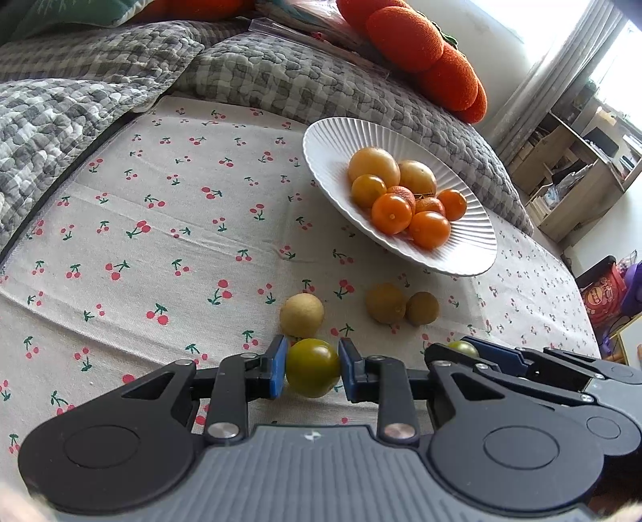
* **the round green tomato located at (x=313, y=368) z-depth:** 135 millimetres
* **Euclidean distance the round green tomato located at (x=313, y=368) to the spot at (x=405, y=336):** 101 millimetres
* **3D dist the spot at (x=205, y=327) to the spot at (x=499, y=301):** 298 millimetres
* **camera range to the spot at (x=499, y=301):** 286 millimetres
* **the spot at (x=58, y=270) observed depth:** 142 millimetres
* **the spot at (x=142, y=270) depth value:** 167 millimetres
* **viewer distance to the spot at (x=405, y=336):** 209 millimetres
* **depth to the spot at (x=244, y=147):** 268 millimetres
